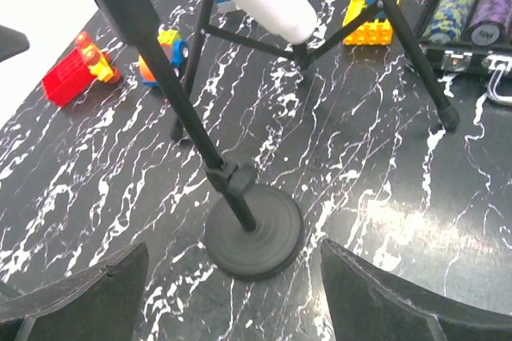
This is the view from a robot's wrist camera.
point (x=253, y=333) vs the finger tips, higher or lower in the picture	Lower
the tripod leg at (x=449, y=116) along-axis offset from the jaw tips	0.23 meters
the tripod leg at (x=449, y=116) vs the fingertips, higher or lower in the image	Higher
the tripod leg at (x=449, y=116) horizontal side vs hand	Right
